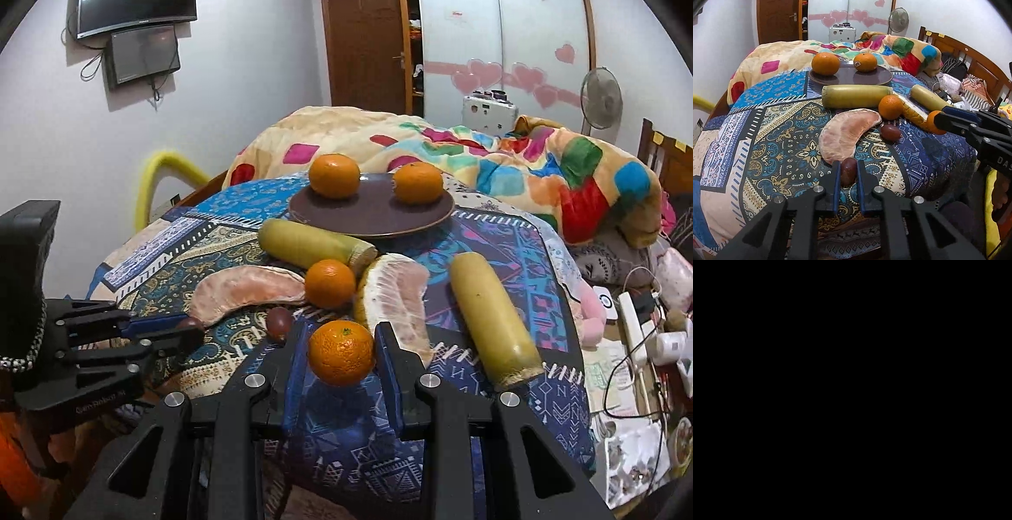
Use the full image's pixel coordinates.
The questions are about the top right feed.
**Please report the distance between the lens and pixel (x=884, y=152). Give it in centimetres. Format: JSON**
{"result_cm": 14.6}

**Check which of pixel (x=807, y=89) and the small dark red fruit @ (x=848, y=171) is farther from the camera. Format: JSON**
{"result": "pixel (x=807, y=89)"}

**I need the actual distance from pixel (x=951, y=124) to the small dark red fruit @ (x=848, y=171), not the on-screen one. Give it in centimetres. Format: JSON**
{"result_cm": 11.6}

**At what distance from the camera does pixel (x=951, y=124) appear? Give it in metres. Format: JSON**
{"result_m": 0.107}

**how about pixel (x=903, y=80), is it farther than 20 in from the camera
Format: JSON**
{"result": false}

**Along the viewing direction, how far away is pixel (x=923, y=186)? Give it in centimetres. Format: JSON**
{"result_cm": 12.5}

